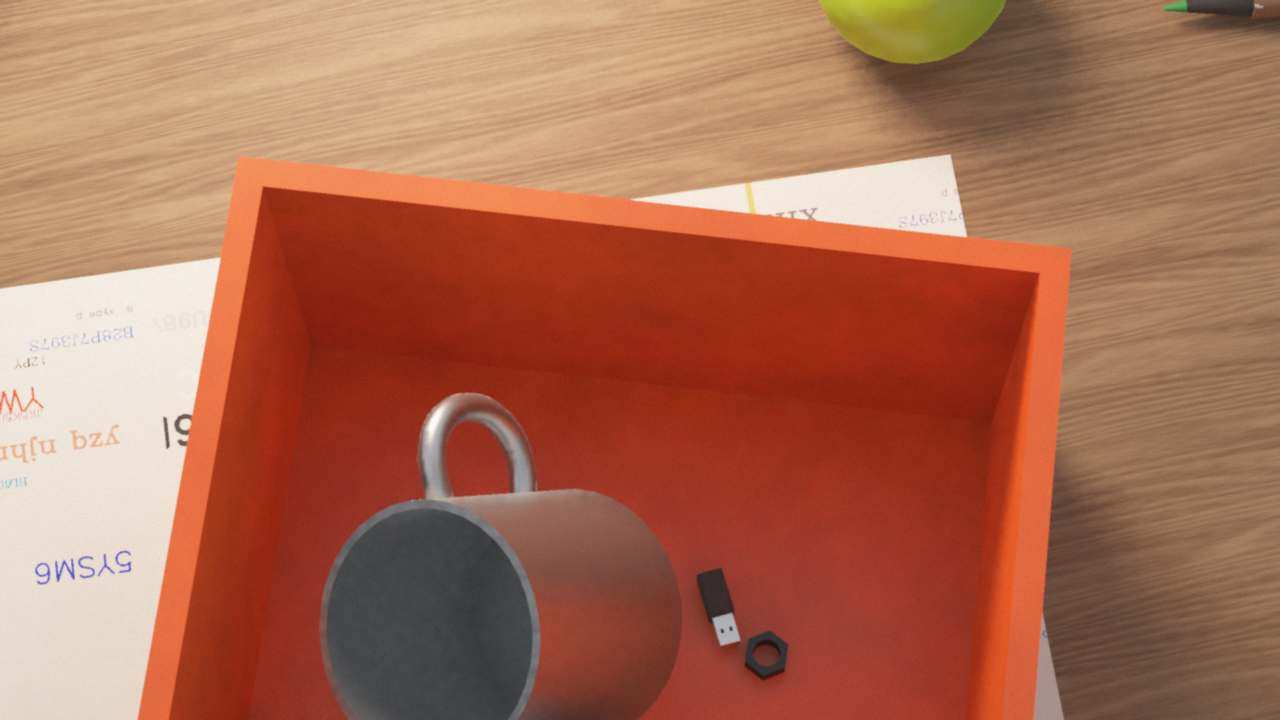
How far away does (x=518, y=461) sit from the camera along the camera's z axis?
3.674 feet

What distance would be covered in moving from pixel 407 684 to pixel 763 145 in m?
0.314

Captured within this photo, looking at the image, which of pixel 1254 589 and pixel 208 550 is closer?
pixel 208 550

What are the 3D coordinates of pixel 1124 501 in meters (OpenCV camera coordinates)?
(0.195, 0.057, 1.253)

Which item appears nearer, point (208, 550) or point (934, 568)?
point (208, 550)

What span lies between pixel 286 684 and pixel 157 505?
3.65 inches

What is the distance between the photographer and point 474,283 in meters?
1.183

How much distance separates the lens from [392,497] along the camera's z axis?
1.252 meters

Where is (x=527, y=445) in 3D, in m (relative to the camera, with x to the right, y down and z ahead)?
(-0.041, 0.031, 1.122)

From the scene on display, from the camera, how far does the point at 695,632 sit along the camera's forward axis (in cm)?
123.2

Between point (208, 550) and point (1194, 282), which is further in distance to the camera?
point (1194, 282)

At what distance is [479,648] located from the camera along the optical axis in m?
1.156

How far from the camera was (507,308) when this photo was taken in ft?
3.952

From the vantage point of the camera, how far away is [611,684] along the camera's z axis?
108.3cm

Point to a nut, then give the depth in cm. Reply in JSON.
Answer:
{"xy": [769, 641], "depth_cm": 122.4}

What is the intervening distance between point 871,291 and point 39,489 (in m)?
0.355

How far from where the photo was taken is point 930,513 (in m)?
1.248

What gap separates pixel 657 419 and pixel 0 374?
0.269 metres
